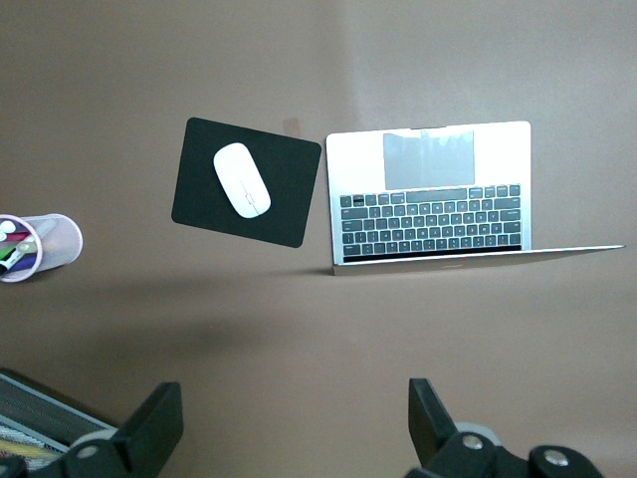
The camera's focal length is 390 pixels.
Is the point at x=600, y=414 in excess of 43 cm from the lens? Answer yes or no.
yes

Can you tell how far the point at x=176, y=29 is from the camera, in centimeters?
56.4 cm

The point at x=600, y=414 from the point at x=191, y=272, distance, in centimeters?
69.6 cm

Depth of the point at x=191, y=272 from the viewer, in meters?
0.605 m

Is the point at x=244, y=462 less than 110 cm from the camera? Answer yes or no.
yes

